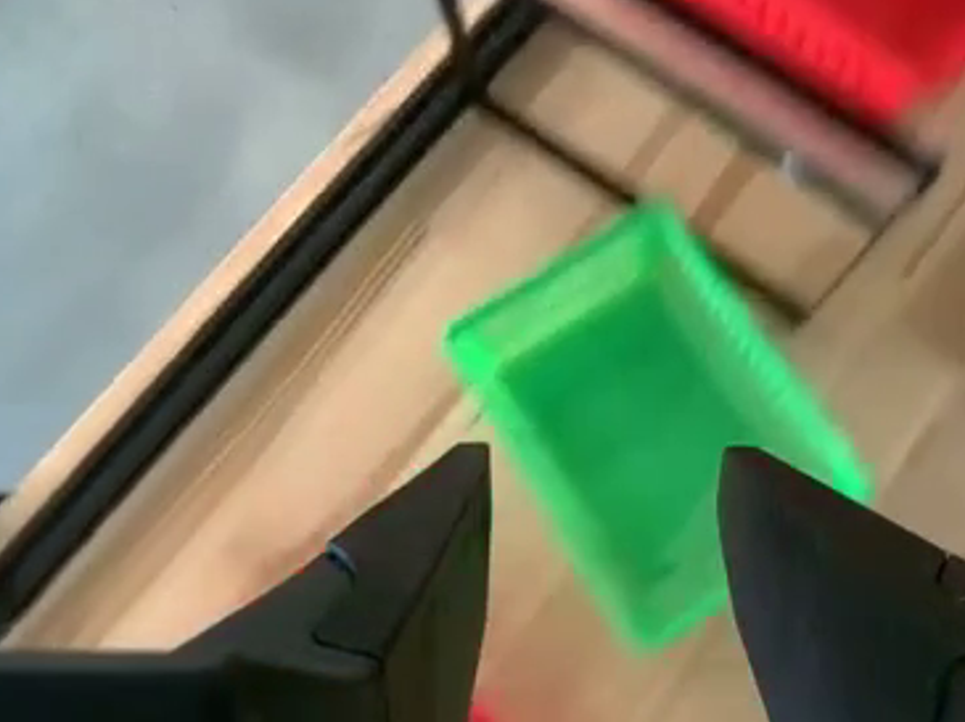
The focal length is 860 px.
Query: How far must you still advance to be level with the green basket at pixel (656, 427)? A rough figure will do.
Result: Roughly 265mm.
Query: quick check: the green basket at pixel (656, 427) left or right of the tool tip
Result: Right.
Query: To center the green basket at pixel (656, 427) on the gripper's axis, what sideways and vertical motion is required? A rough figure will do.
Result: Right: 42mm; down: 120mm.
